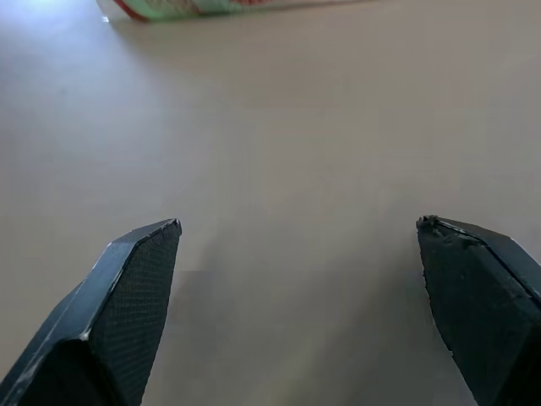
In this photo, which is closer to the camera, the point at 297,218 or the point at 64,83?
the point at 297,218

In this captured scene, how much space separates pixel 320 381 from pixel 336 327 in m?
0.01

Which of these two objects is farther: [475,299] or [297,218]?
[297,218]

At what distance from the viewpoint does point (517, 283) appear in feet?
0.20

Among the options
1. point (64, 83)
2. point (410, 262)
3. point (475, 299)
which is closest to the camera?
point (475, 299)

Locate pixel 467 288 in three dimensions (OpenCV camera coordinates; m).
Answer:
(0.044, 0.019, 0.072)

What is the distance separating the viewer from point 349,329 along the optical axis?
89 millimetres

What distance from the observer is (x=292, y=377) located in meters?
0.08

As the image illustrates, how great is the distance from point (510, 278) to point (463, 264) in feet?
0.04

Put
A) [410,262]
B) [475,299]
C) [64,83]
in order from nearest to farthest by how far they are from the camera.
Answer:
[475,299], [410,262], [64,83]

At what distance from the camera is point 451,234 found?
80 mm

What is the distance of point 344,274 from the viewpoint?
0.10m

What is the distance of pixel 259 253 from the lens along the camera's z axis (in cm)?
10.8

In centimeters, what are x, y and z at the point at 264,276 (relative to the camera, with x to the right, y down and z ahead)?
(-0.1, 2.3, 10.3)

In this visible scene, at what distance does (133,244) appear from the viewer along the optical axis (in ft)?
0.24

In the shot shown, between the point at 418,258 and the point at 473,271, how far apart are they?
2.6cm

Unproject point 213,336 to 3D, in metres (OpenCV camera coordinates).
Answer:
(-0.014, 0.036, 0.090)

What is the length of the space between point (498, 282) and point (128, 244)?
0.252 feet

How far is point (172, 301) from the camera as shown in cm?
9.6

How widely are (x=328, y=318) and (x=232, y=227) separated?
0.142 ft

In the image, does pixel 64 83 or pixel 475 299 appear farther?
pixel 64 83

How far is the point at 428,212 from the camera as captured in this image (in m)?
0.10
